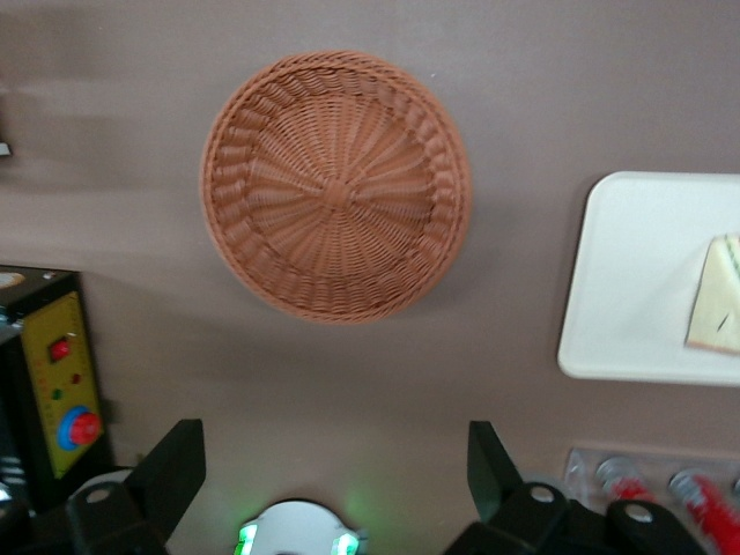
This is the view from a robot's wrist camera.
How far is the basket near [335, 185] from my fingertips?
approx. 394 millimetres

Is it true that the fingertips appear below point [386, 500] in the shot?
no

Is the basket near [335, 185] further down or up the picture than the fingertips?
up

